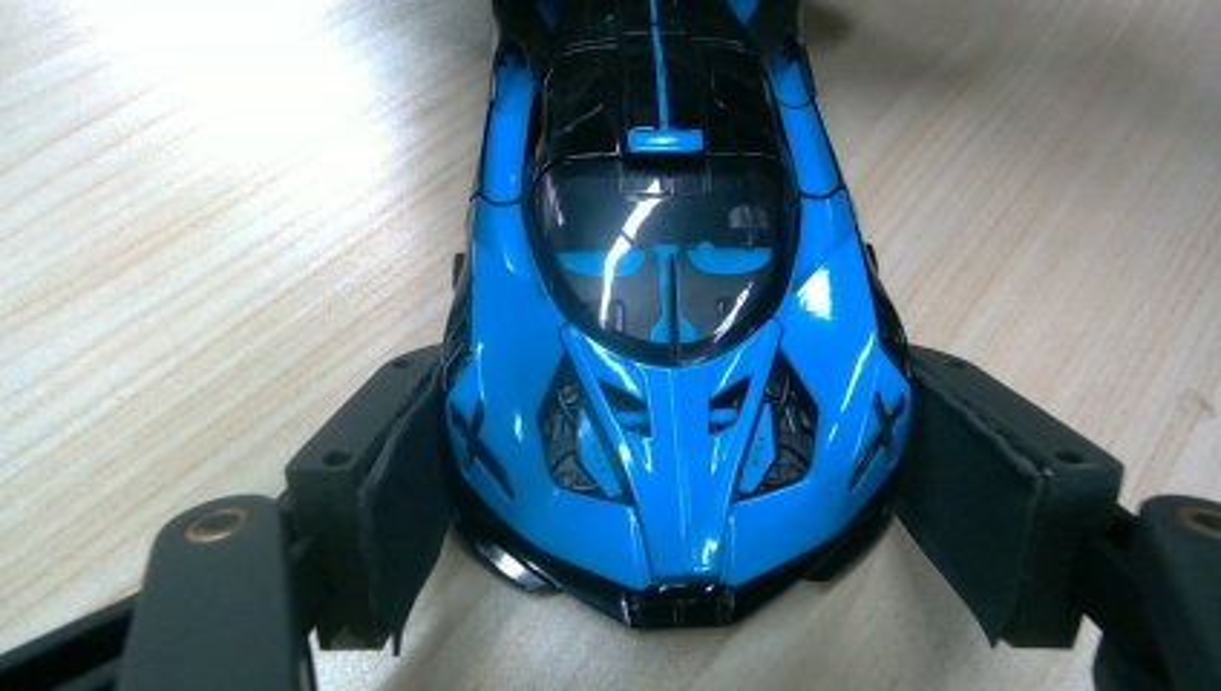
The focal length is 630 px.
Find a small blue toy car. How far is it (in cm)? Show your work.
Pixel: (675, 387)
Endpoints: (453, 312), (894, 312)
Size in the image = 894 − 453 = 441 px
Actual size ≈ 6.0 cm
Distance = focal length × actual size ÷ size in the image = 630 × 6.0 ÷ 441 = 8.6 cm
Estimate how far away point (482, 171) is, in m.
0.096
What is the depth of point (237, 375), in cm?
11.5
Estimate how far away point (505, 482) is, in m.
0.076
